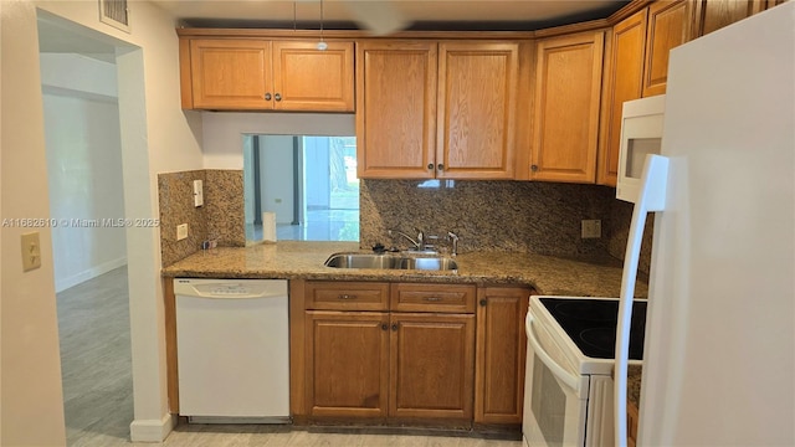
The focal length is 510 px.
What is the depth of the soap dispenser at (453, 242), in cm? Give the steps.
Endpoints: (452, 231), (456, 255)
True size ≈ 15.7 cm
Size in the image = √((456 − 452)² + (255 − 231)²) = 24 px
Distance = focal length × true size / size in the image = 510 × 15.7 / 24 = 333.6 cm
